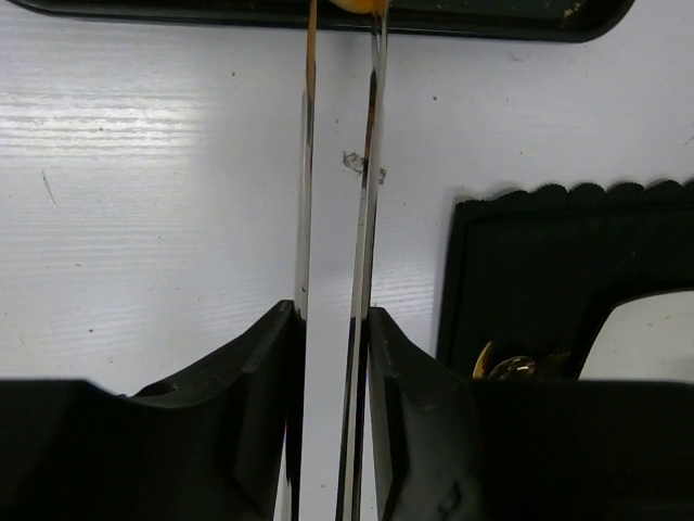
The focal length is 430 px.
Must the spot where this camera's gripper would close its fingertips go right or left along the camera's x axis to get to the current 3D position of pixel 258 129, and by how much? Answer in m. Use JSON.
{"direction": "left", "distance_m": 0.044}

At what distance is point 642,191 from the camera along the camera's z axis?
1.047ft

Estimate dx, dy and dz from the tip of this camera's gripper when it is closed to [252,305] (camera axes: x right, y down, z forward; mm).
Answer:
(-55, 10, 127)

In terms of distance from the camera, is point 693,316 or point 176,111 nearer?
point 176,111

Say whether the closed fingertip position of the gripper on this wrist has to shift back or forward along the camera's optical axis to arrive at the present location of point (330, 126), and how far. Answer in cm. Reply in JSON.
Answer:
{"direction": "forward", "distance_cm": 9.9}

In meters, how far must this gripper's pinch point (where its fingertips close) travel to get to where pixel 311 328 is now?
0.148

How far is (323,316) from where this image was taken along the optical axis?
0.961 feet

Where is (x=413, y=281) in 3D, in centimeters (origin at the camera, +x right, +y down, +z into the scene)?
(4.7, 1.2, 30.1)

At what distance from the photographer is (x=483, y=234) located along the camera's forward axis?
0.296 metres

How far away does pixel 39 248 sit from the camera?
0.232 meters

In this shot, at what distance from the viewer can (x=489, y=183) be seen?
28.8 cm

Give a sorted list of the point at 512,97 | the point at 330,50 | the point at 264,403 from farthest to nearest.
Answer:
1. the point at 512,97
2. the point at 330,50
3. the point at 264,403

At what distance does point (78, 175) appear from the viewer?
0.737 ft

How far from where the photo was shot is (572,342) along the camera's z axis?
0.347 metres

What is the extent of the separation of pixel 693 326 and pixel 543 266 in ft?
0.587

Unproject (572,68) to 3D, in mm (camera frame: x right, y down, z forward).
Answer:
(146, -127, 274)

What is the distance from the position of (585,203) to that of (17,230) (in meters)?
0.362

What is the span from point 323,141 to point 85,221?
0.462 ft

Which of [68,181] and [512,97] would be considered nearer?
[68,181]

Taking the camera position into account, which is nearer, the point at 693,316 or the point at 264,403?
the point at 264,403

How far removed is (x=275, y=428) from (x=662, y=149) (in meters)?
0.351

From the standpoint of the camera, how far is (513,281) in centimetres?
31.7

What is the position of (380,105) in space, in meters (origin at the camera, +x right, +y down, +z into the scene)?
(0.019, -0.094, 0.251)

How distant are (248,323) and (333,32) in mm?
182

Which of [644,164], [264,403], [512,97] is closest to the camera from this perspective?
[264,403]

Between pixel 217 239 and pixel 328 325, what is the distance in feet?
0.312

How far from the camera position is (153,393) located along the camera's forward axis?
71mm
